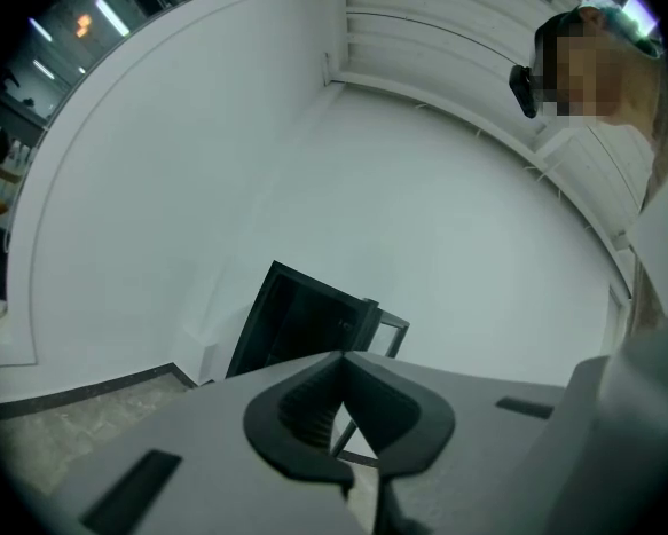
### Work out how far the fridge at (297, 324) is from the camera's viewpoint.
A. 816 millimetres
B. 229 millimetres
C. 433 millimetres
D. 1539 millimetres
A

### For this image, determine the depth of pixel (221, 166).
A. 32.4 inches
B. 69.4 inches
A

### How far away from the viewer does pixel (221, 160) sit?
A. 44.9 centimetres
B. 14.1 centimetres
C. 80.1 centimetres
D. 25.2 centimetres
C

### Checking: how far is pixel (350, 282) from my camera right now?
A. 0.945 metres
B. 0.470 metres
A

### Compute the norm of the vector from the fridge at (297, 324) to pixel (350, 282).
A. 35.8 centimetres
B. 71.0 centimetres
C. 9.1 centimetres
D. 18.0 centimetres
A

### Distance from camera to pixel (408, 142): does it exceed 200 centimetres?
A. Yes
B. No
B

